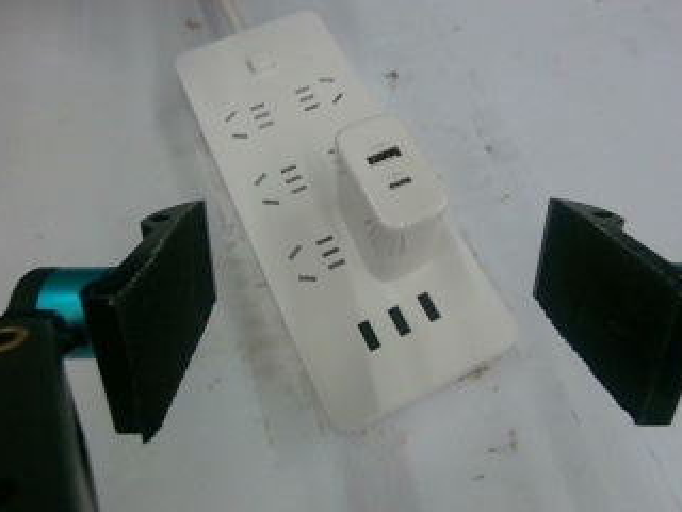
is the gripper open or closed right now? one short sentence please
the gripper is open.
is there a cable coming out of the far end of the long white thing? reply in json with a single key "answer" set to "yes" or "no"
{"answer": "yes"}
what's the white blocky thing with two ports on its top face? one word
charger
Checking: how far is the charger at (388, 197) from my camera right now?
approximately 16.0 centimeters
